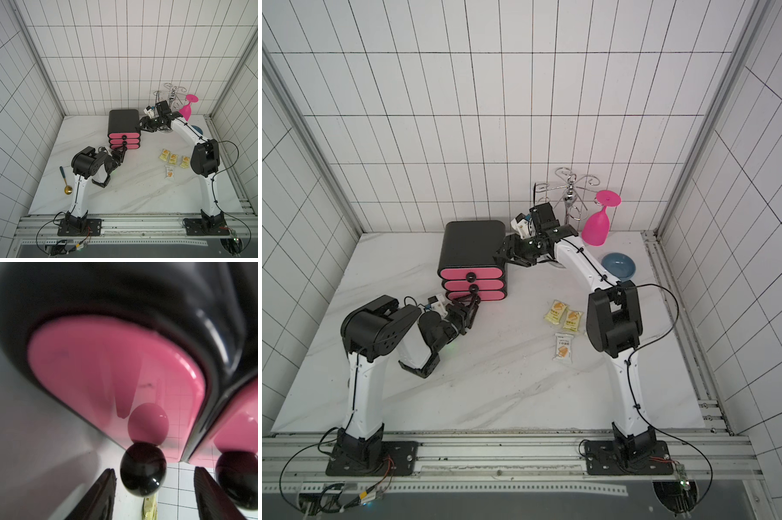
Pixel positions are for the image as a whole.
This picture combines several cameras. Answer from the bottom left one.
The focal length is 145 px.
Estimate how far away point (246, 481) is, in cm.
8.3
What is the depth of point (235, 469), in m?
0.086
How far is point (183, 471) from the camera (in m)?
0.715
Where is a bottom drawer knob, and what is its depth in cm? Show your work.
Position in the image: (143, 468)
Opposite edges: (120, 466), (166, 473)
Apparent size = √((166 − 120)² + (473 − 466)²) = 47 px
Physical size ≈ 2.8 cm
Depth = focal length × physical size / apparent size = 145 × 2.8 / 47 = 8.6 cm
